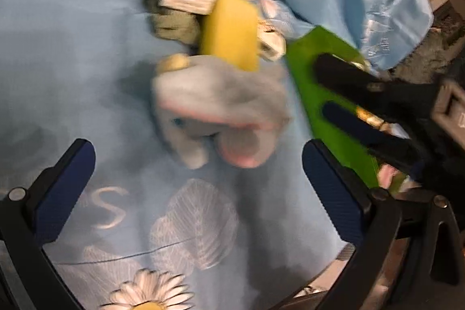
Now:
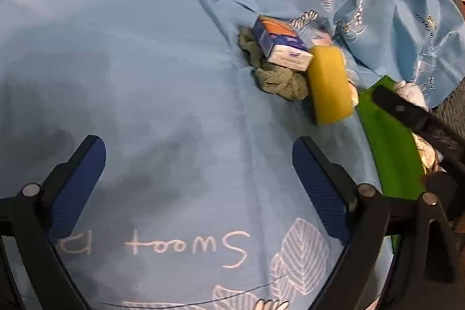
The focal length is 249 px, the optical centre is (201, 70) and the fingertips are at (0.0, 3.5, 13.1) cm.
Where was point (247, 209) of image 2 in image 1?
[124, 164]
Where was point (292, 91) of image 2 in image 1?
[194, 36]
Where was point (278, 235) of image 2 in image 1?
[162, 196]
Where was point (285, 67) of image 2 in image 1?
[183, 11]
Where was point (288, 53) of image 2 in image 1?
out of view
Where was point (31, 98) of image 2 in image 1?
out of view
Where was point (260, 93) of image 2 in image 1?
[154, 38]
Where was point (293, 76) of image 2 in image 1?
[194, 21]
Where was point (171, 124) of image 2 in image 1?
[49, 73]
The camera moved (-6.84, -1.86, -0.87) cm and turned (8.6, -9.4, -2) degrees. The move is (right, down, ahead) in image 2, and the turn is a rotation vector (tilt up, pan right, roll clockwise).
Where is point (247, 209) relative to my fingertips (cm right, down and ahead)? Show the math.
Same point in image 1: (124, 164)
Lens distortion: too large to triangulate
Estimated depth ≈ 17.4 cm
Right of the camera ≈ 3.7 cm
Down from the camera ≈ 11.1 cm
From the fingertips = (right, down, depth) − fingertips = (3.7, 11.1, 17.4) − (0.0, 3.5, 13.1) = (3.7, 7.6, 4.3) cm
Between the fingers? no
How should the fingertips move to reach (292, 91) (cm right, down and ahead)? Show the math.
Same point in image 1: (194, 36)
Lens distortion: too large to triangulate
Estimated depth ≈ 27.0 cm
Right of the camera ≈ 10.4 cm
Down from the camera ≈ 2.3 cm
From the fingertips = (right, down, depth) − fingertips = (10.4, 2.3, 27.0) − (0.0, 3.5, 13.1) = (10.4, -1.2, 13.9) cm
Between the fingers? no
